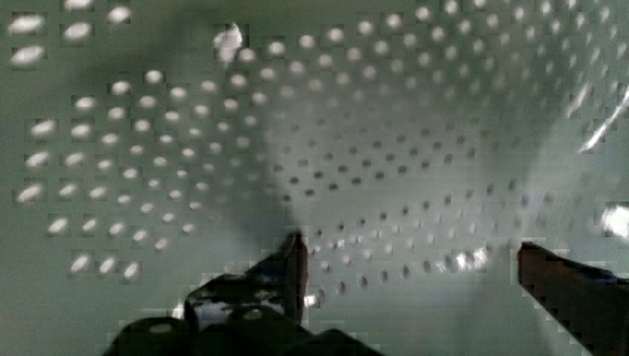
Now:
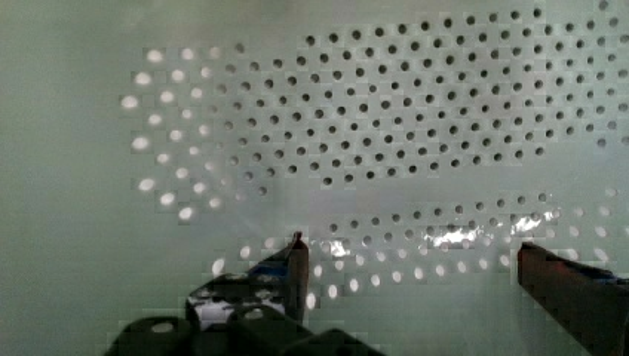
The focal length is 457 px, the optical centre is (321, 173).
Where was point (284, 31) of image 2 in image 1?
out of view
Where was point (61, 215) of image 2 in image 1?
out of view
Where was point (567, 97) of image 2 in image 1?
out of view
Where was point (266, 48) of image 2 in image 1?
out of view
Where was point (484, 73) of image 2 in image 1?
out of view
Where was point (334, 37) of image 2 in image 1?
out of view
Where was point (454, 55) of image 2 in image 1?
out of view
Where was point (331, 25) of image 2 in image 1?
out of view
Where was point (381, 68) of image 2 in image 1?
out of view
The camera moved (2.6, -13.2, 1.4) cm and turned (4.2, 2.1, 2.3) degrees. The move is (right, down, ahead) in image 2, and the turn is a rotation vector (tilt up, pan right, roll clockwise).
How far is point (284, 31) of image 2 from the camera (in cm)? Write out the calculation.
Match in image 1: out of view, so can't triangulate
Depth by eye ≈ 16.2 cm
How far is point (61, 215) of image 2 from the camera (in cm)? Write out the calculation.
Match in image 1: out of view, so can't triangulate
Depth by eye ≈ 16.2 cm
